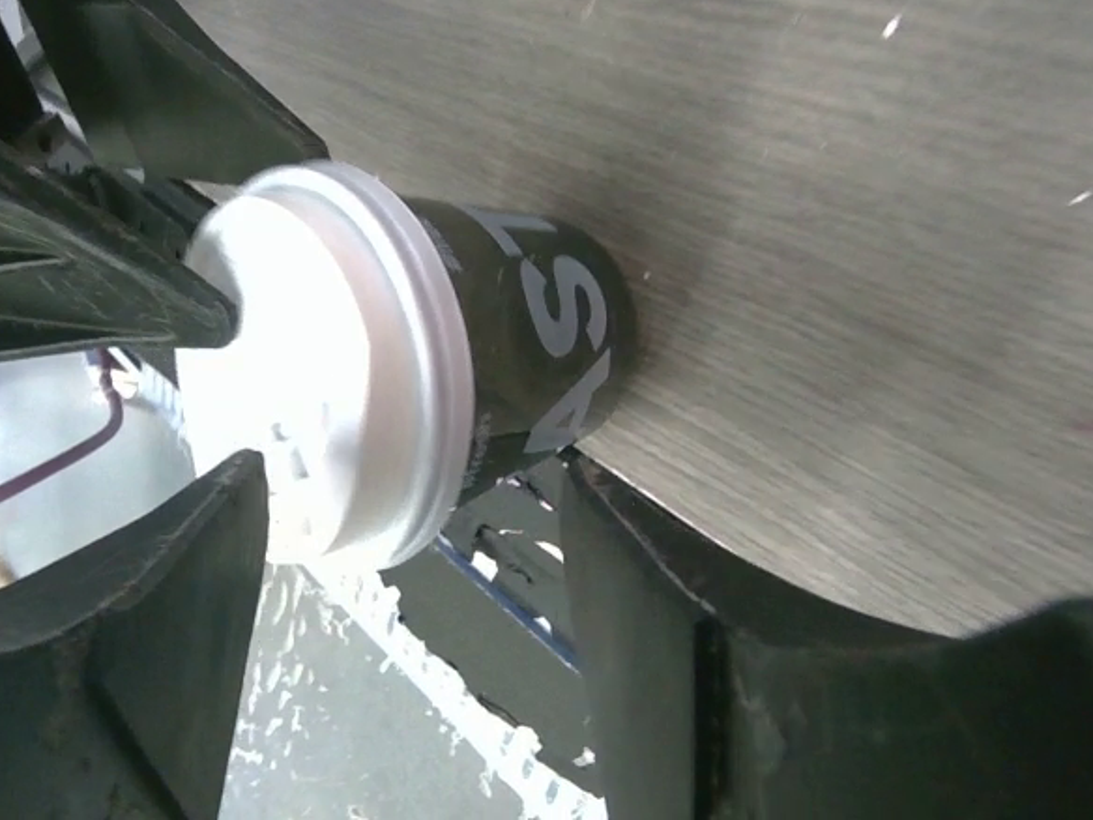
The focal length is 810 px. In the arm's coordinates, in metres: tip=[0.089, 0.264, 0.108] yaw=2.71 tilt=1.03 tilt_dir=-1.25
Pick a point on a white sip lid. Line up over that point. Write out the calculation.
White sip lid: pixel (335, 390)
Where the gripper would land: (411, 478)
Offset right in the image: about -0.011 m
Offset up in the image: about 0.016 m
Image right, in the arm's axes = (cos(yaw), sin(yaw)) = (cos(2.71), sin(2.71)) = (-0.908, 0.418)
Image up, in the arm's axes = (-sin(yaw), cos(yaw)) = (-0.418, -0.908)
Move = offset right * image right + offset up * image up = -0.011 * (-0.908, 0.418) + 0.016 * (-0.418, -0.908) = (0.003, -0.019) m
Target = tip + move = (0.089, 0.264) + (0.003, -0.019) = (0.092, 0.245) m
Distance to move = sqrt(0.003^2 + (-0.019)^2) = 0.019 m
Lined up before the move (within 0.02 m)? 0.019 < 0.02, so yes
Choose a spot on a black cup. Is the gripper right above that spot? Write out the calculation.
Black cup: pixel (534, 276)
Where the gripper would land: (411, 478)
Offset right in the image: about -0.011 m (as if seen from straight overhead; perspective puts the point's pixel right of the landing spot)
Offset up in the image: about 0.034 m
Image right, in the arm's axes = (cos(yaw), sin(yaw)) = (cos(2.71), sin(2.71)) = (-0.908, 0.418)
Image up, in the arm's axes = (-sin(yaw), cos(yaw)) = (-0.418, -0.908)
Move = offset right * image right + offset up * image up = -0.011 * (-0.908, 0.418) + 0.034 * (-0.418, -0.908) = (-0.004, -0.035) m
Target = tip + move = (0.089, 0.264) + (-0.004, -0.035) = (0.085, 0.229) m
Distance to move = sqrt((-0.004)^2 + (-0.035)^2) = 0.035 m
Lined up (within 0.02 m)? 0.035 >= 0.02, so no
